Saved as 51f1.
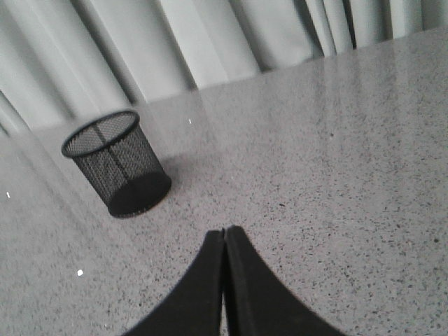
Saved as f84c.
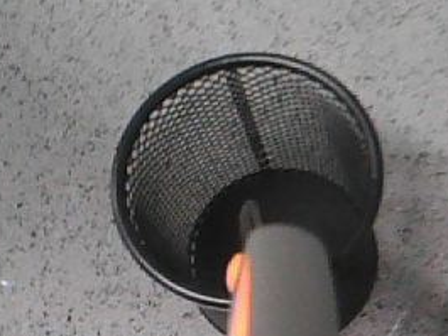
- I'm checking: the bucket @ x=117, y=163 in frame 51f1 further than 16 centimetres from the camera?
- yes
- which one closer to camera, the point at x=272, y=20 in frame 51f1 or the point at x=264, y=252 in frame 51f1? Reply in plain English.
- Should be the point at x=264, y=252 in frame 51f1.
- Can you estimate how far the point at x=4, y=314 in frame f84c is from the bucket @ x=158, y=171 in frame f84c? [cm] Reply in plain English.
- Looks like 11.4 centimetres.
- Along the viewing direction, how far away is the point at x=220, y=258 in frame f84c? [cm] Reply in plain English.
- Looks like 35.2 centimetres.
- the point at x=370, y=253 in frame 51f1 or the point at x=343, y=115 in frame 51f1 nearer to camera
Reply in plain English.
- The point at x=370, y=253 in frame 51f1 is nearer.
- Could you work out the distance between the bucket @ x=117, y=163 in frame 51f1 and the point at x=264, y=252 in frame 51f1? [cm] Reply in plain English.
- The distance is about 17.6 centimetres.
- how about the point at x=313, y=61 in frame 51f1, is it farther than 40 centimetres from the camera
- yes
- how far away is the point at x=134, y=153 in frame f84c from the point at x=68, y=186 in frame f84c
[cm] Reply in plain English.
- They're about 11.0 centimetres apart.
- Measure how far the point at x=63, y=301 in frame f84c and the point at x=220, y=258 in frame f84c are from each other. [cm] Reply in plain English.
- It's about 7.2 centimetres.
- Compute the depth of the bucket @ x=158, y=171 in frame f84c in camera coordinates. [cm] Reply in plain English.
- That's 30.2 centimetres.
